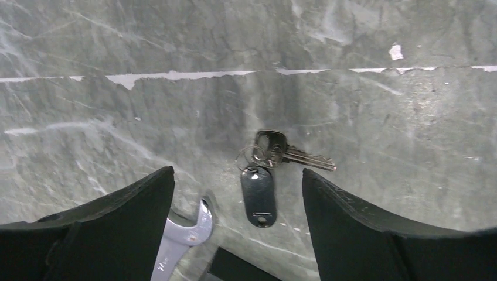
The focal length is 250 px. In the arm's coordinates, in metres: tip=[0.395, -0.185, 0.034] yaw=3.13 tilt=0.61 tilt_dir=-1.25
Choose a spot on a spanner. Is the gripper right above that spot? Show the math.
Spanner: at (181, 237)
Spot straight below the gripper: (245, 159)
Gap right in the picture ≈ -0.047 m
Gap up in the picture ≈ -0.065 m
Picture right, in the arm's axes = (cos(yaw), sin(yaw)) = (cos(3.13), sin(3.13)) = (-1.000, 0.012)
Picture up, in the arm's axes = (-sin(yaw), cos(yaw)) = (-0.012, -1.000)
Move = gap right · picture right + gap up · picture up = -0.047 · (-1.000, 0.012) + (-0.065) · (-0.012, -1.000) = (0.048, 0.064) m
New position = tip + move = (0.395, -0.185) + (0.048, 0.064) = (0.443, -0.121) m
Distance to move = √(0.048² + 0.064²) = 0.080 m
Lined up (within 0.02 m)? 0.080 ≥ 0.02, so no
